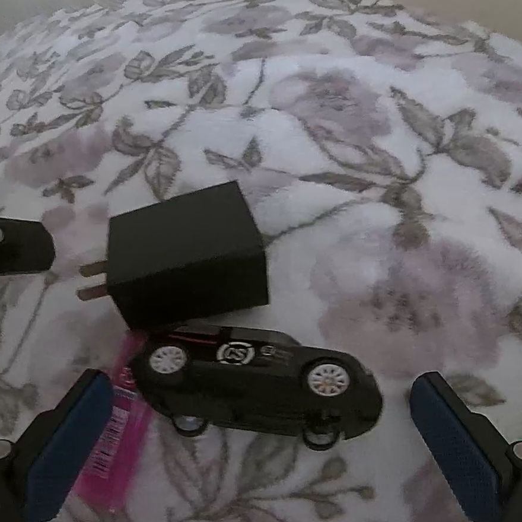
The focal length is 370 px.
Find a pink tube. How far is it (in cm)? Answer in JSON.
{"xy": [119, 432], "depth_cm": 10.6}
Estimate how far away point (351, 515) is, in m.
0.093
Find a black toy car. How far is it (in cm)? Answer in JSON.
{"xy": [260, 379], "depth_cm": 9.4}
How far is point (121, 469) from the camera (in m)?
0.102
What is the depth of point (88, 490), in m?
0.097
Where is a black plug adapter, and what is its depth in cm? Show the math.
Position in the image: (186, 254)
Edge pixels: (105, 275), (263, 240)
Span in pixels = √((263 - 105)² + (275 - 240)²) = 162 px
Real span ≈ 4.9 cm
Distance = focal length × real span / span in pixels = 370 × 4.9 / 162 = 11.2 cm
